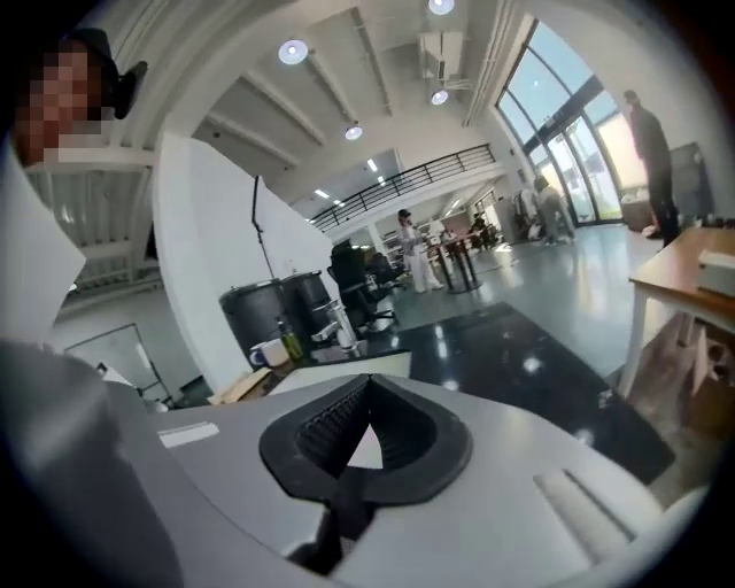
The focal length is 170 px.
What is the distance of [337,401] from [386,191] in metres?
6.023

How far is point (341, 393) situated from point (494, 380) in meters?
0.261

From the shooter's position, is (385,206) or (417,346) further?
(385,206)

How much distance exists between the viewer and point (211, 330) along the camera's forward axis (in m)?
0.792

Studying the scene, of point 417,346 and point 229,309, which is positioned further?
point 229,309

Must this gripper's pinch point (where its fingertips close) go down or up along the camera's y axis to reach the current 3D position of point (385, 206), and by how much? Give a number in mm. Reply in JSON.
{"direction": "up", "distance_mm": 2681}

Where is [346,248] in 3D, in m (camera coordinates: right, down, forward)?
(-0.246, -0.440, 1.798)

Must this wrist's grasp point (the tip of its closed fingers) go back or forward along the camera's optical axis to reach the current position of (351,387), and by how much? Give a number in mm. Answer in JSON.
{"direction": "back", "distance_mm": 20}

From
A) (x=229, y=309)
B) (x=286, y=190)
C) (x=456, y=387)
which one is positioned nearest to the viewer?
(x=456, y=387)

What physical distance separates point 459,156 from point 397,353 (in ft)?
20.288

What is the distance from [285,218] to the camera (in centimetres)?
293.7

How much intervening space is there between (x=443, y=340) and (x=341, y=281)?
1.616 m

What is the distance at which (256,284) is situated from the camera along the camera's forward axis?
128.7 cm

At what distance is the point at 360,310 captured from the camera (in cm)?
152.4

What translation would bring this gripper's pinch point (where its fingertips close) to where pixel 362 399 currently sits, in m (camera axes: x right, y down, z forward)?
(0.003, 0.011, -0.015)

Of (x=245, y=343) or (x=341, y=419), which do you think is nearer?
(x=341, y=419)

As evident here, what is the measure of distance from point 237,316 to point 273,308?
0.318 meters

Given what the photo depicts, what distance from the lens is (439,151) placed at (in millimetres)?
4227

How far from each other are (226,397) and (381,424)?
2.045 ft

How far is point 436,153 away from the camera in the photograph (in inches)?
168.10

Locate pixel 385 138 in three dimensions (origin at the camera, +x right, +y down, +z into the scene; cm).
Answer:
(47.2, -453.3, 418.2)

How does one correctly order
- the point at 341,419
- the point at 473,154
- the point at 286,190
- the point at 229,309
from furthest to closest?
the point at 286,190, the point at 473,154, the point at 229,309, the point at 341,419

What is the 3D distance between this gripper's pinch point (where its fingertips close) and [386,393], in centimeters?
2.8

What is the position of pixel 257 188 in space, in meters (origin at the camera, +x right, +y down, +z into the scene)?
(-0.839, -0.762, 1.061)

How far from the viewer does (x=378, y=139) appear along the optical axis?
4208mm

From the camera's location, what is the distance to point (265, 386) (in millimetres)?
474

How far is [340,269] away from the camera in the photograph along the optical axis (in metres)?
1.896
